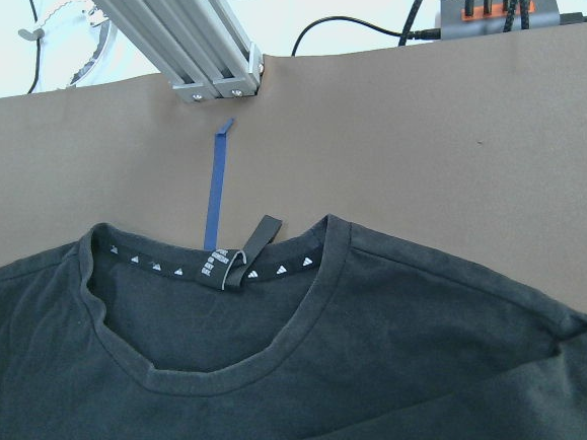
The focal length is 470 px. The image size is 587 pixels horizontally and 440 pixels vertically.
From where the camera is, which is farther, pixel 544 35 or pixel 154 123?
pixel 154 123

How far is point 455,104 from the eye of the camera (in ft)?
1.040

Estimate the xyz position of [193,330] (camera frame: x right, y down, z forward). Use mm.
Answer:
(-70, 76, 323)

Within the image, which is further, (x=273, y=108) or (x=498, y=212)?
(x=273, y=108)

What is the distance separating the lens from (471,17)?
1.333ft

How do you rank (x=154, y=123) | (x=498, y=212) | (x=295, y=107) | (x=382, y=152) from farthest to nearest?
(x=154, y=123)
(x=295, y=107)
(x=382, y=152)
(x=498, y=212)

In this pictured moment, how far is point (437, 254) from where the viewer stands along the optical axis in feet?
0.942

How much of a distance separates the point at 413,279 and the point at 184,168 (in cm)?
19.2

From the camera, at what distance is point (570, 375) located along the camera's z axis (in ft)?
0.816

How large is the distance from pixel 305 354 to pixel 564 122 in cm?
21.8

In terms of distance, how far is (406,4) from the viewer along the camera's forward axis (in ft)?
1.521

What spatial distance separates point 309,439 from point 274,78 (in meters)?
0.252

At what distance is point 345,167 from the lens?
327 millimetres

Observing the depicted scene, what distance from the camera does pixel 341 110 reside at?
340 millimetres

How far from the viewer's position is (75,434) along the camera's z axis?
1.070 feet

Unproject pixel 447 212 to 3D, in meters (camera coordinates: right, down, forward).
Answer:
(0.098, -0.005, 0.300)

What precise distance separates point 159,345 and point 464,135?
0.826 ft

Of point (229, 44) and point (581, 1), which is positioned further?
point (581, 1)

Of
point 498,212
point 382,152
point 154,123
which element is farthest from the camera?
point 154,123

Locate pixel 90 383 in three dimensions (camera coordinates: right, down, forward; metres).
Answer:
(-0.145, 0.118, 0.333)

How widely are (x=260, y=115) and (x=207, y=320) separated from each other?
0.157 meters

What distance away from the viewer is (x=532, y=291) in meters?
0.268

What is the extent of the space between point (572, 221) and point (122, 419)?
316 millimetres
